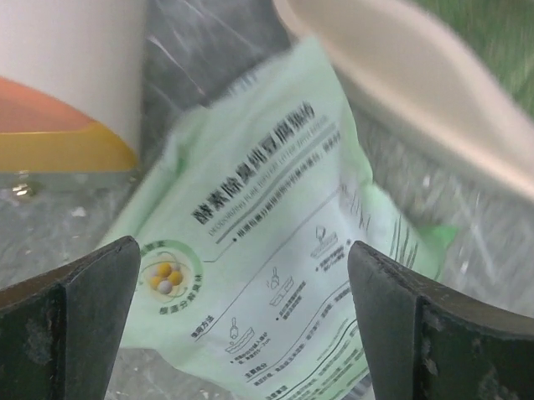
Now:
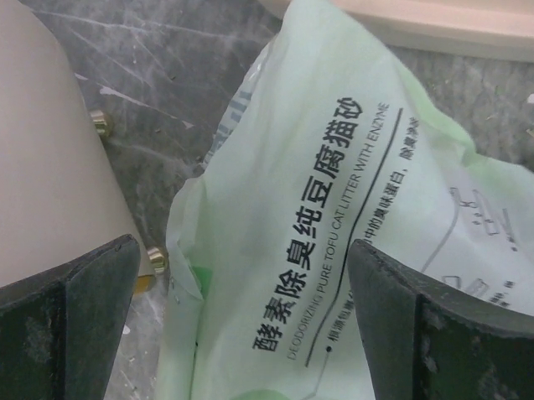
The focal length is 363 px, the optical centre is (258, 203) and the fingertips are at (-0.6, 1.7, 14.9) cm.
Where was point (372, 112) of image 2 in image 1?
[318, 119]
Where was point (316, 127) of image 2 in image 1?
[284, 109]
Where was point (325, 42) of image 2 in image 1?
[310, 69]
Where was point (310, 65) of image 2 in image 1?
[296, 78]
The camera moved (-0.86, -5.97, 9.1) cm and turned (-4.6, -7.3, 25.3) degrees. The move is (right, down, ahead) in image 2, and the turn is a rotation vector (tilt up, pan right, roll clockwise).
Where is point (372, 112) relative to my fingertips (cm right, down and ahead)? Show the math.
Same point in image 1: (318, 119)
Lens distortion: small
Corrected for the turn = (318, 119) rotated by (4.6, 7.3, -25.3) degrees = (317, 57)
Parallax in x = 317 - 372 = -55 px
Pixels from centre = 317 - 258 = 59 px
Depth = (focal length · move right - pixels from centre · move ahead) / parallax = (363 · (-0.86) - 59 · 9.1) / (-55) = (-312.18 - 536.9) / (-55) = -849.08 / (-55) = 15.4 cm
Right of the camera = (x - centre x) · depth / focal length = (372 - 258) · 15.4 / 363 = 4.8 cm
Down from the camera = (y - centre y) · depth / focal length = (112 - 203) · 15.4 / 363 = -3.9 cm
From the fingertips = (right, down, depth) - fingertips = (4.8, -3.9, 15.4) - (-0.6, 1.7, 14.9) = (5.4, -5.6, 0.5) cm
If I closed now, would that point be between the fingertips? no
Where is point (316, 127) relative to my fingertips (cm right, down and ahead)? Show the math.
Same point in image 1: (284, 109)
Lens distortion: small
Corrected for the turn = (284, 109) rotated by (4.6, 7.3, -25.3) degrees = (280, 65)
Parallax in y = 65 - 127 = -62 px
Pixels from centre = 65 - 203 = -138 px
Depth = (focal length · move down - pixels from centre · move ahead) / parallax = (363 · (-5.97) - (-138) · 9.1) / (-62) = (-2167.11 - (-1255.8)) / (-62) = -911.31 / (-62) = 14.7 cm
Right of the camera = (x - centre x) · depth / focal length = (316 - 258) · 14.7 / 363 = 2.3 cm
Down from the camera = (y - centre y) · depth / focal length = (127 - 203) · 14.7 / 363 = -3.1 cm
From the fingertips = (right, down, depth) - fingertips = (2.3, -3.1, 14.7) - (-0.6, 1.7, 14.9) = (2.9, -4.8, -0.2) cm
If I closed now, would that point be between the fingertips? no
